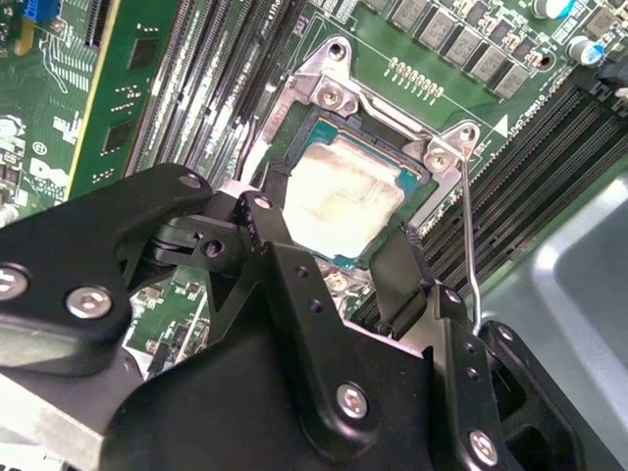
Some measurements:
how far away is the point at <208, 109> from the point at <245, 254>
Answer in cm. 6.3 cm
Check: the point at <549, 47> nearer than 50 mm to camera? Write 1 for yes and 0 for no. 0
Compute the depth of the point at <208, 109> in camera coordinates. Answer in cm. 13.9 cm
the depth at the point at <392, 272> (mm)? 140 mm
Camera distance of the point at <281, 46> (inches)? 5.0 in
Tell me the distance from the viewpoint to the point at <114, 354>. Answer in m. 0.061 m
